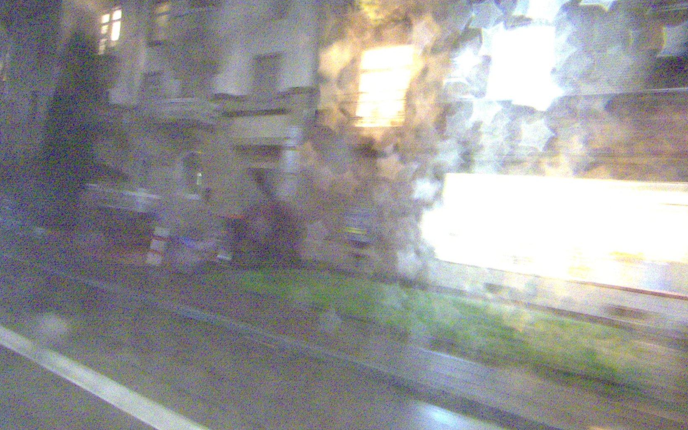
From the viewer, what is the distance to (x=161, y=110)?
54.8ft

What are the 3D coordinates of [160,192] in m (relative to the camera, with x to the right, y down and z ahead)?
(-8.10, -0.95, 17.95)

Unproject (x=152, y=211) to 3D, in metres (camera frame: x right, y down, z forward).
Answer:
(-8.94, -0.13, 18.89)

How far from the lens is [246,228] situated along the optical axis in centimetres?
1175

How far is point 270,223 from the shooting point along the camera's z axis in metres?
12.5

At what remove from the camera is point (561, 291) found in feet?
33.1

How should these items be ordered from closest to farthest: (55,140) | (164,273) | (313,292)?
1. (313,292)
2. (164,273)
3. (55,140)

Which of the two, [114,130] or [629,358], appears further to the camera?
[114,130]

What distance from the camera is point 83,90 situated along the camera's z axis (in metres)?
12.8

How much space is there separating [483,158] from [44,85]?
27.3m

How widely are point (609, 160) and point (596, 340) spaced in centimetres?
505

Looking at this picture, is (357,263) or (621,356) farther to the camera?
(357,263)

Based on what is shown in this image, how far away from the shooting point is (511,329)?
21.0 feet

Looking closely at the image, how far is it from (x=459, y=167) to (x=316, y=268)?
4851 millimetres

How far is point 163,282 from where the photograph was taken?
7.76 m

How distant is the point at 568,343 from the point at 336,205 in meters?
8.65

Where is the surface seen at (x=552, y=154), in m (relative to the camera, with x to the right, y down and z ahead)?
(4.79, -1.32, 9.67)

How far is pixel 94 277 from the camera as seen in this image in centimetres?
760

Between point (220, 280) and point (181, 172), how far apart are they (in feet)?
37.3

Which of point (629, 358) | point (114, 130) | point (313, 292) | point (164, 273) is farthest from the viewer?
point (114, 130)

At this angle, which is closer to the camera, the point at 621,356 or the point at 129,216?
the point at 621,356

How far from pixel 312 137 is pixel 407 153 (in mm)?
3615

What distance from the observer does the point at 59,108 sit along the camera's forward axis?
1264cm
